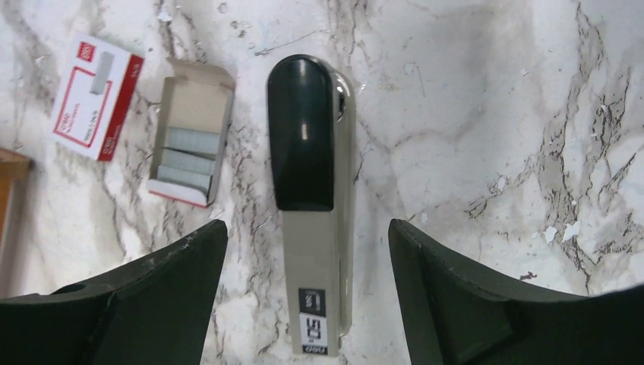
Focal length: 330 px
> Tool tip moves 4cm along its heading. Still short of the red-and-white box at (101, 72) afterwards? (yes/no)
Yes.
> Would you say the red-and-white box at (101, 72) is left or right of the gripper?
left
